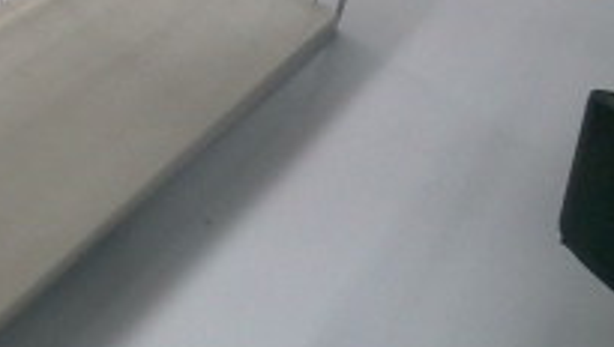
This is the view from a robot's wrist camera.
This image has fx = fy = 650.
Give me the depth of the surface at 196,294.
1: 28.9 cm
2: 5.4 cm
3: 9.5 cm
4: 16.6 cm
1
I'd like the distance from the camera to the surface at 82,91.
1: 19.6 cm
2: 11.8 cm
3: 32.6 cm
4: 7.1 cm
3
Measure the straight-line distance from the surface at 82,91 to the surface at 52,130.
3.0 cm
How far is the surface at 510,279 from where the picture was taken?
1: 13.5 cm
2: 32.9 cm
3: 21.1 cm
2
